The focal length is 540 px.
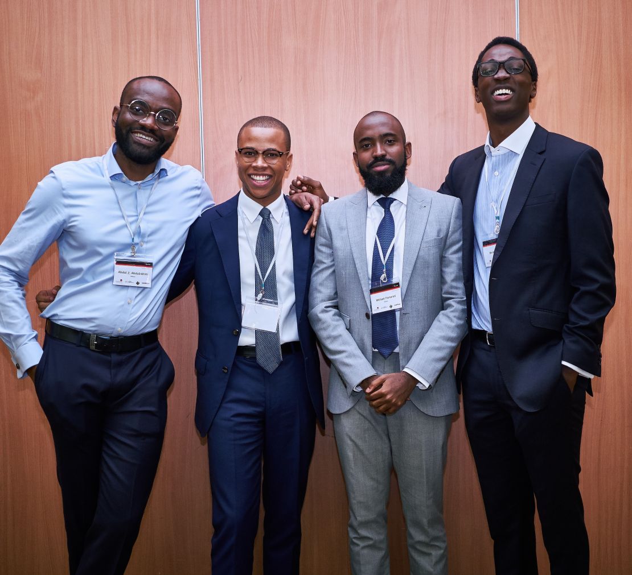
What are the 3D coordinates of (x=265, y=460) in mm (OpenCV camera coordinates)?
(-213, 722, 2238)

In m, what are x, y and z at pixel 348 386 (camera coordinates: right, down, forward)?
(0.13, 0.39, 2.11)

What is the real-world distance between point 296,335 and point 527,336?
894 mm

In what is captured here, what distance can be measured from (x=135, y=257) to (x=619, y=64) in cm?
264

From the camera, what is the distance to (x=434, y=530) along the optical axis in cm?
213

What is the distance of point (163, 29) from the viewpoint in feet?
9.50

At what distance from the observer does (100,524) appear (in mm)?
2062

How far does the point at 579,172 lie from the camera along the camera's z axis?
1889 mm

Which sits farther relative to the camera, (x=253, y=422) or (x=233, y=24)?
(x=233, y=24)

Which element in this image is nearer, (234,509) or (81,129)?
(234,509)

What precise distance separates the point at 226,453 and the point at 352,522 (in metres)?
0.59

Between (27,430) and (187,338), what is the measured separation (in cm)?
103

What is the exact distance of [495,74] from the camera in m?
2.11

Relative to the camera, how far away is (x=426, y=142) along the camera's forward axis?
292 cm

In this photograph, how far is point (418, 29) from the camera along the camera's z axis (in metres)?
2.89

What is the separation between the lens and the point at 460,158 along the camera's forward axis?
96.1 inches

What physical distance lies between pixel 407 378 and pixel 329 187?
131cm

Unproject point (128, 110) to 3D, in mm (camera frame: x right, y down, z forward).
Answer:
(-763, -723, 2184)

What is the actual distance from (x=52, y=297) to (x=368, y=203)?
1.37 meters

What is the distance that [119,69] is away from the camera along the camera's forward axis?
291 cm
